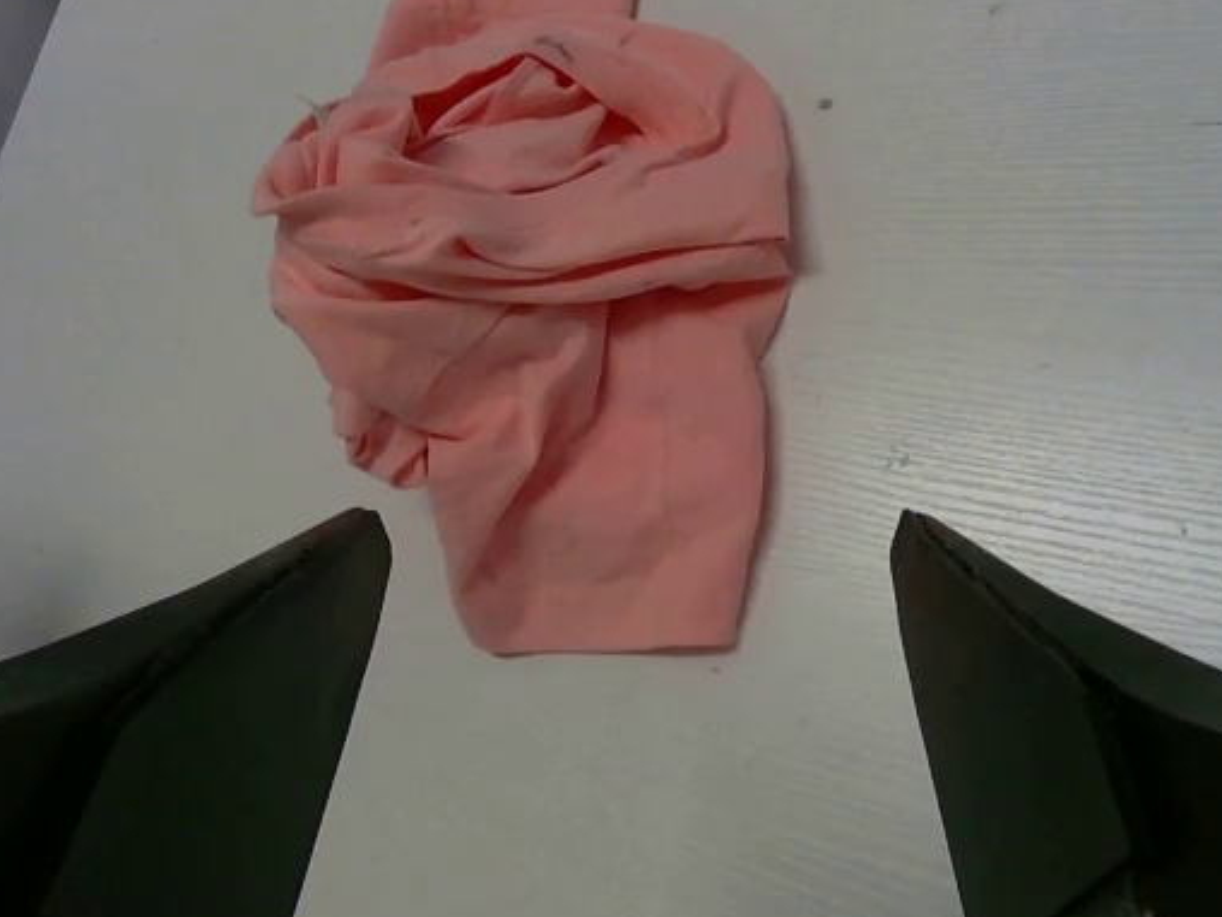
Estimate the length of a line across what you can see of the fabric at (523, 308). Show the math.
True size ≈ 18.9 cm
Edges: (275, 308), (780, 308)
Size in pixels = 780 - 275 = 505 px
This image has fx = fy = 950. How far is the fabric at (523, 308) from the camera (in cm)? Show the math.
Depth = focal length · true size / size in pixels = 950 · 18.9 / 505 = 35.6 cm
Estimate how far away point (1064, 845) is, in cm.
8.6
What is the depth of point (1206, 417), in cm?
29.1
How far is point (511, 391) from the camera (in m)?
0.361
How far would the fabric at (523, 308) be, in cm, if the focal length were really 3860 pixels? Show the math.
Depth = focal length · true size / size in pixels = 3860 · 18.9 / 505 = 144.5 cm
